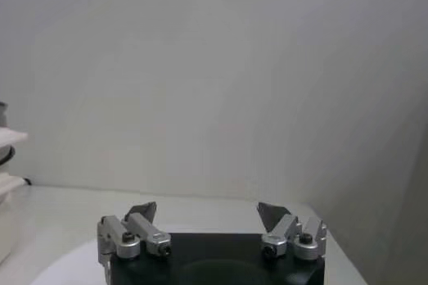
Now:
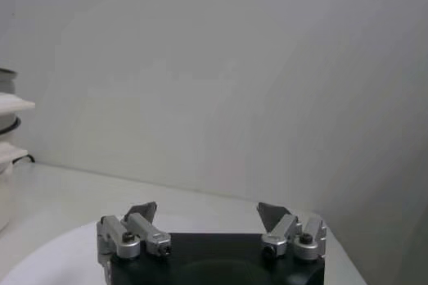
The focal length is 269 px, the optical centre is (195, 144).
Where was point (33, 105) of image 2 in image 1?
[25, 135]
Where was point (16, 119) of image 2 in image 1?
[11, 148]
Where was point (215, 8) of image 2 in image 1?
[191, 20]
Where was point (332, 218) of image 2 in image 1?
[324, 210]
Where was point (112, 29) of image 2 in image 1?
[94, 49]
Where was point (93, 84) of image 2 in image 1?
[81, 104]
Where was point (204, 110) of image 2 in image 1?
[190, 118]
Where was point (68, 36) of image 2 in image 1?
[52, 60]
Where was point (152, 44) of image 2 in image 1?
[134, 60]
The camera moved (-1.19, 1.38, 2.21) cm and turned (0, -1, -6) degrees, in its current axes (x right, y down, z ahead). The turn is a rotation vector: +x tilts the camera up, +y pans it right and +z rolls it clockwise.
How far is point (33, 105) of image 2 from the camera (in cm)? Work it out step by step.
Same point in image 1: (25, 135)
Lens distortion: small
Without the rotation = (25, 135) rotated by (0, 1, 6) degrees = (33, 118)
Parallax in y = 118 − 105 = 13 px
Pixels from centre = 118 − 144 = -26 px
Depth = (focal length × move down − pixels from centre × move ahead) / parallax = (269 × 1.38 − (-26) × 2.21) / 13 = (371.22 − (-57.46)) / 13 = 428.68 / 13 = 33.0 cm
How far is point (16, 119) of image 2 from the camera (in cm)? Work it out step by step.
Same point in image 1: (11, 148)
Lens distortion: small
Without the rotation = (11, 148) rotated by (0, 1, 6) degrees = (18, 129)
Parallax in y = 129 − 119 = 10 px
Pixels from centre = 129 − 144 = -15 px
Depth = (focal length × move down − pixels from centre × move ahead) / parallax = (269 × 1.38 − (-15) × 2.21) / 10 = (371.22 − (-33.15)) / 10 = 404.37 / 10 = 40.4 cm
